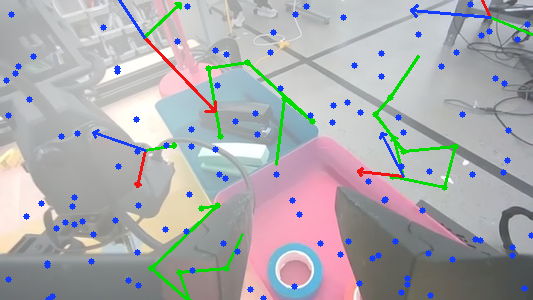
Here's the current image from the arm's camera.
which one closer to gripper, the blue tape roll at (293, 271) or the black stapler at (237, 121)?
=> The answer is the blue tape roll.
